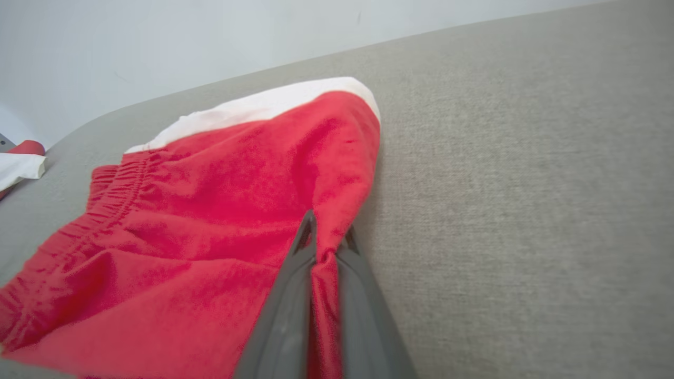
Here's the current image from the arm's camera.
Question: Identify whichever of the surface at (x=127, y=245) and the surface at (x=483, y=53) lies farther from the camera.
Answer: I think the surface at (x=483, y=53).

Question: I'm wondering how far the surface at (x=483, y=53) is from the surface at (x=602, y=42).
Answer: approx 8.1 centimetres

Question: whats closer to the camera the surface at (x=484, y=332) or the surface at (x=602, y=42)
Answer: The surface at (x=484, y=332) sits closer.

